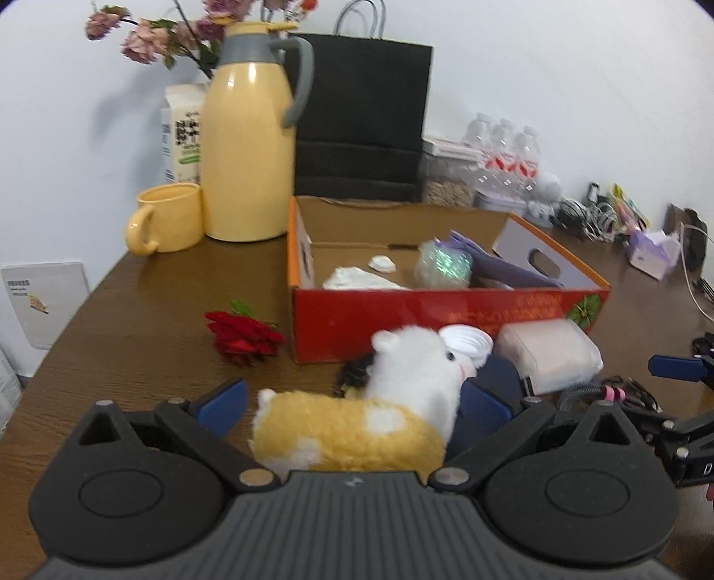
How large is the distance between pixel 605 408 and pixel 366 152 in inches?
21.29

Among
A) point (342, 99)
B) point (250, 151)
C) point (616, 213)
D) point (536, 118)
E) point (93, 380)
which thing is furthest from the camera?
point (616, 213)

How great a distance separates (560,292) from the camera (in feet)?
0.85

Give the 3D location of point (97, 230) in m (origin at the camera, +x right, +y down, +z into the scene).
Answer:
(-0.626, -0.164, 0.622)

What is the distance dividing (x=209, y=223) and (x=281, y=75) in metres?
0.23

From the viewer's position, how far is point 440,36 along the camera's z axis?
510 mm

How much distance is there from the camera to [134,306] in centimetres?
29.8

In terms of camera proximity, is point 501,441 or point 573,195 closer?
point 501,441

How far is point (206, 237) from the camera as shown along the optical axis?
0.45 metres

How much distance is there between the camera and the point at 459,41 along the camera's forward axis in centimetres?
51.6

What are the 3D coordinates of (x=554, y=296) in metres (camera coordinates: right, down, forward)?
(0.179, -0.002, 0.262)

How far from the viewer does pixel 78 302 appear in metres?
0.70

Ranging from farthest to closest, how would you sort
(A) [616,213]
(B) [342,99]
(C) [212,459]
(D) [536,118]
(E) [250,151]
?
(A) [616,213] → (D) [536,118] → (B) [342,99] → (E) [250,151] → (C) [212,459]

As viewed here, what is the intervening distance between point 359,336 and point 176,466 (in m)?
0.19

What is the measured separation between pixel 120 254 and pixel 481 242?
0.79 m

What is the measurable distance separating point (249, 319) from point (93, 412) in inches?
6.14

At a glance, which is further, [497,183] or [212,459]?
[497,183]

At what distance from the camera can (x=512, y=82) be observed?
0.57 metres

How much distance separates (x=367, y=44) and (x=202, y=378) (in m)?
0.54

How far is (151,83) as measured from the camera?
1.581 ft

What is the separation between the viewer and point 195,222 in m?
0.41

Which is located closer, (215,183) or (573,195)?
(215,183)

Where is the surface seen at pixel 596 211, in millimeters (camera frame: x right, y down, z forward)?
(629, -226, 683)
